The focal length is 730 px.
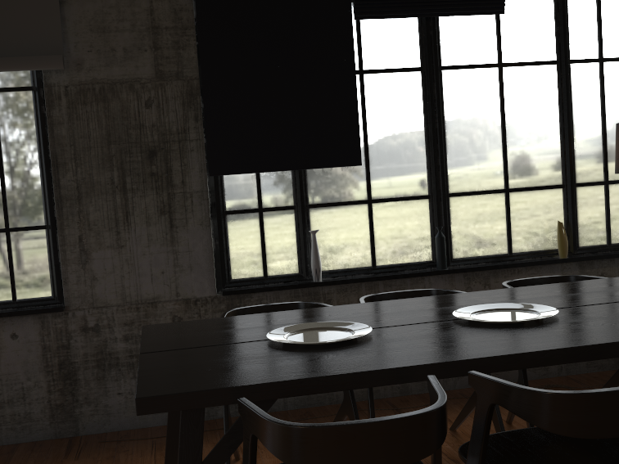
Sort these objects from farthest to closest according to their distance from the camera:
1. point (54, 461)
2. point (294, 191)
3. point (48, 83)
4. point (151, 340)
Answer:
1. point (294, 191)
2. point (48, 83)
3. point (54, 461)
4. point (151, 340)

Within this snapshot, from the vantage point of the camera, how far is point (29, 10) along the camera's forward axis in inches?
203

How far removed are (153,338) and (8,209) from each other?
217 cm

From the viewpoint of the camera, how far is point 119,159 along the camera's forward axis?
538 centimetres

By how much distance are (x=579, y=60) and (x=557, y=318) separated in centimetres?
333

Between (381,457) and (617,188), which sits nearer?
(381,457)

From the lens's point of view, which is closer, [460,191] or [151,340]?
[151,340]

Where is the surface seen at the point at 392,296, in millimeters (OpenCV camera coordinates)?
(567, 443, 4995)

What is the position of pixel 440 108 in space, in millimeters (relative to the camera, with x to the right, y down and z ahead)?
(1056, -1003, 5958)

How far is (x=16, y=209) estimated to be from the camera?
5.34 metres

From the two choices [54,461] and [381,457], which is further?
[54,461]

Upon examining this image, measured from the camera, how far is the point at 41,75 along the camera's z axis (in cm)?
530

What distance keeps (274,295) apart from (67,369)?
5.47 ft

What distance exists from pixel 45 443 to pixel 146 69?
2.89 metres

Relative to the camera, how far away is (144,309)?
5.47 m

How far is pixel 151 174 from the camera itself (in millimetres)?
5435

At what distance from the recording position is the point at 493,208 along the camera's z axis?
20.1 feet

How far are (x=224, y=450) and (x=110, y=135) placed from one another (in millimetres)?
3161

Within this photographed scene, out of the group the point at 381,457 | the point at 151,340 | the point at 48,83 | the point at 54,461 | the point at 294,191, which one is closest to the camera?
the point at 381,457

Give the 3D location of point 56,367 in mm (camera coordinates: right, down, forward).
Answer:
(-1900, 1013, 5349)

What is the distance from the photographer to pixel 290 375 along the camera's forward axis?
9.52 feet

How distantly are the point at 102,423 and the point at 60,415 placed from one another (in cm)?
32

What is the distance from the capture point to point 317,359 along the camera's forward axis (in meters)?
3.14
